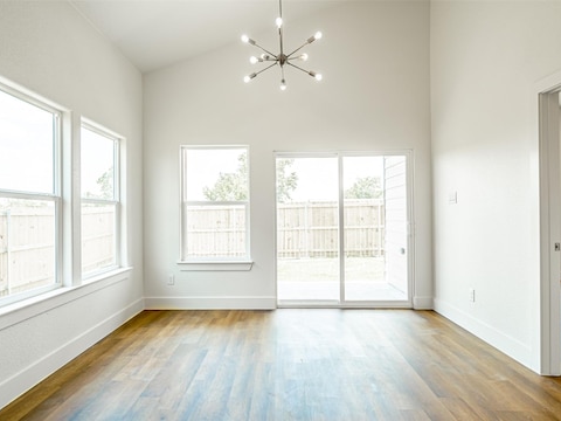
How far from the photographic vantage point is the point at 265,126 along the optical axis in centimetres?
439

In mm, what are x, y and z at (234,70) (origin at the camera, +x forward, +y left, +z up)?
(4396, 604, 1812)

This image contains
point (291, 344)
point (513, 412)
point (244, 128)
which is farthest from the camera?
point (244, 128)

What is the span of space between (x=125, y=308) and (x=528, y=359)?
3.92 meters

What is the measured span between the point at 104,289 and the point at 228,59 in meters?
3.14

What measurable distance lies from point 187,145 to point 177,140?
0.15 m

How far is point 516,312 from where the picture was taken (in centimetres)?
289

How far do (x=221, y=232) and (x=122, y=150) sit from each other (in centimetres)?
156

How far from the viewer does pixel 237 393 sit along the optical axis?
2304 millimetres

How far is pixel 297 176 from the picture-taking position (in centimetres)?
448

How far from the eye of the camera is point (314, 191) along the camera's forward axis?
14.8 feet

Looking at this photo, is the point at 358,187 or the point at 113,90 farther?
the point at 358,187

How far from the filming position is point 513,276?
2918mm

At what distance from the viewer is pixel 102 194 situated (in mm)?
3634

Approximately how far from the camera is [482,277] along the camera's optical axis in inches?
132

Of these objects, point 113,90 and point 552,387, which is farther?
point 113,90

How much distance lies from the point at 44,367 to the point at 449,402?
289cm

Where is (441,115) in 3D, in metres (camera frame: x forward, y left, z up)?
(4.14, -1.93, 1.15)

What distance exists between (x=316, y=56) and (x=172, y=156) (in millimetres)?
2259

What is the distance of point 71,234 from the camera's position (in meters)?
2.93

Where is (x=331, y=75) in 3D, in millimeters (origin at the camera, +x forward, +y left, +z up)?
(4400, -650, 1740)

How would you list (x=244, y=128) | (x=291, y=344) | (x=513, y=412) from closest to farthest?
(x=513, y=412) → (x=291, y=344) → (x=244, y=128)

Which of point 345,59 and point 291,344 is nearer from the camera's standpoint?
point 291,344
